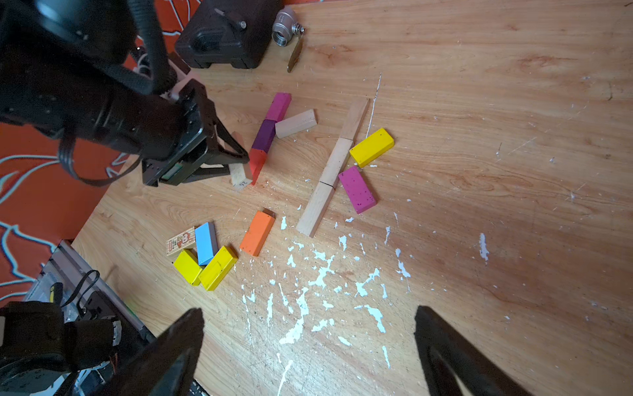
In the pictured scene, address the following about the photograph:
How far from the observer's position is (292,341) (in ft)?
0.926

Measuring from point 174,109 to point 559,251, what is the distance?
1.378 ft

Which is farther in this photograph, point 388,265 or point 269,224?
point 269,224

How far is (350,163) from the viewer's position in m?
0.344

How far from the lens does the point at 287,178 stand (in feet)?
1.230

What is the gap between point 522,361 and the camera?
0.210 m

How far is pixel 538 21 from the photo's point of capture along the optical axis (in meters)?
0.328

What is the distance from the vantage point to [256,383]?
27.8 centimetres

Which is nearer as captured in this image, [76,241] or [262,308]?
[262,308]

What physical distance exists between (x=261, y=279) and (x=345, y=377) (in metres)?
0.154

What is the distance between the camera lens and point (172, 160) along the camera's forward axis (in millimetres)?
235

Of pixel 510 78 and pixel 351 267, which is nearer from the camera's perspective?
pixel 351 267

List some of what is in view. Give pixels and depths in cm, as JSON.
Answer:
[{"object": "light blue block", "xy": [205, 243], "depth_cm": 36.5}, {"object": "yellow block", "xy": [372, 147], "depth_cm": 32.7}, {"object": "metal valve", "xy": [285, 30], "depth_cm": 47.9}, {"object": "printed block", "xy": [180, 242], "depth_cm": 38.5}, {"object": "orange block", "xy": [257, 232], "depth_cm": 34.0}, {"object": "magenta block", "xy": [358, 190], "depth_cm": 31.0}]

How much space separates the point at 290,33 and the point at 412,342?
1.838ft

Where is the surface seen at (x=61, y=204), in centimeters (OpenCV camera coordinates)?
(-56.4, 2.5, 50.1)

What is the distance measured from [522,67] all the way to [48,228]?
0.935m

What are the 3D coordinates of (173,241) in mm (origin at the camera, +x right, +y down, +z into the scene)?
(-240, 79, 391)

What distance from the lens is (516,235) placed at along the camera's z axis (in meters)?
0.246
